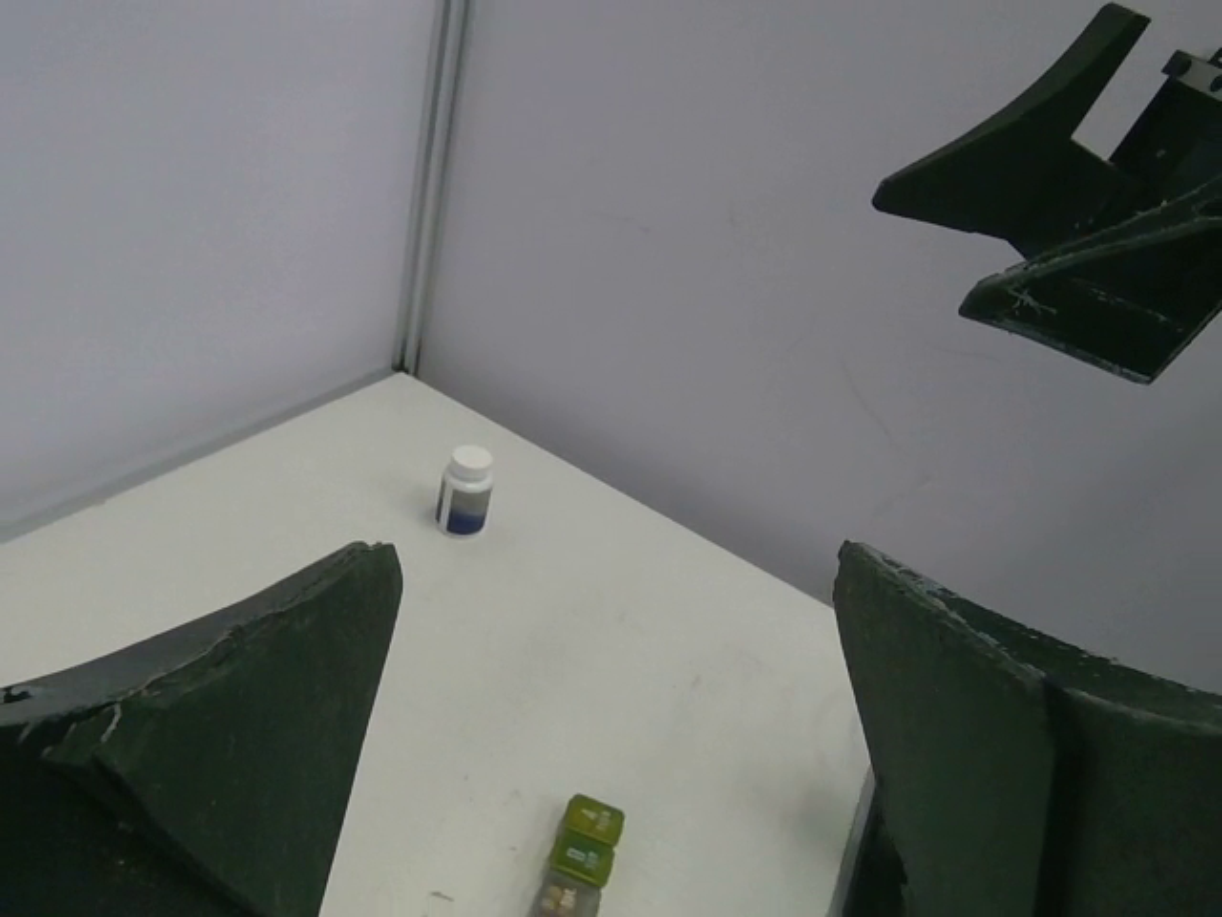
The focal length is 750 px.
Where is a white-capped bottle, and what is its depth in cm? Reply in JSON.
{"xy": [464, 491], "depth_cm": 72.7}
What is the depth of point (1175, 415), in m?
0.65
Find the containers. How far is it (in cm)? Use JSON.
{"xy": [583, 856], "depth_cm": 50.2}
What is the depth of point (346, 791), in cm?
12.4
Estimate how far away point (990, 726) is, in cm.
8.3
